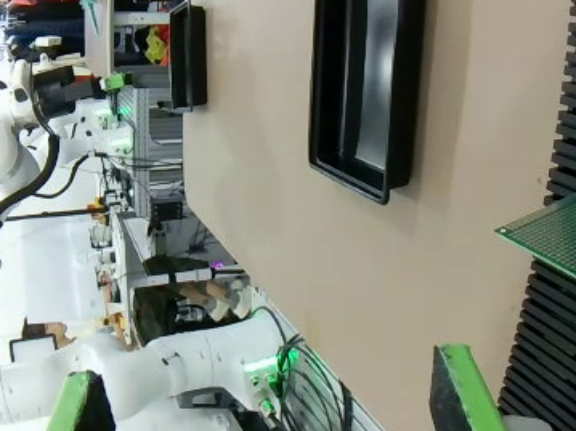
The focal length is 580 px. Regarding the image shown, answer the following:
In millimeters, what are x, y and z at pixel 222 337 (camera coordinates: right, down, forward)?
(-126, 232, 1089)

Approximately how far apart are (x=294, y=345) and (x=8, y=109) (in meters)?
0.665

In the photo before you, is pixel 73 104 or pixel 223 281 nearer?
pixel 73 104

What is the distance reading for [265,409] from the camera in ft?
3.582

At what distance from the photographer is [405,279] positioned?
476 mm

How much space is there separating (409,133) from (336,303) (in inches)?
8.83

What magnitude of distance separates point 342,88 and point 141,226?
286.1 cm

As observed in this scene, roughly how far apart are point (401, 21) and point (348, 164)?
0.163 m

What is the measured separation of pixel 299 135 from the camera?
63.8 cm

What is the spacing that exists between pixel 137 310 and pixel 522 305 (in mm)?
2897

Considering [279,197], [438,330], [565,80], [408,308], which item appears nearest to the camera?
[565,80]

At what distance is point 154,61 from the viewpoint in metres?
4.236

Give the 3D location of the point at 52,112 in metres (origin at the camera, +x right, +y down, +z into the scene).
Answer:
(-0.425, -0.185, 0.981)

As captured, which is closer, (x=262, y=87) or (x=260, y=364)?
(x=262, y=87)

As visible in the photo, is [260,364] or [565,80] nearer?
[565,80]

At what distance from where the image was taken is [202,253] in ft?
11.440

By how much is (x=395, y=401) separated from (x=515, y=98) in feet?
0.963

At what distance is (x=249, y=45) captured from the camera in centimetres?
75.4

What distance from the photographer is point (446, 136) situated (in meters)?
0.408

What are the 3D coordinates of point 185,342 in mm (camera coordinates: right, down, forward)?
(-192, 236, 1059)

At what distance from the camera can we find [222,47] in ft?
2.805

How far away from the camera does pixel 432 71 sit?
16.30 inches

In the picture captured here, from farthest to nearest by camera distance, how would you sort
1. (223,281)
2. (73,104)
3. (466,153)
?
1. (223,281)
2. (73,104)
3. (466,153)
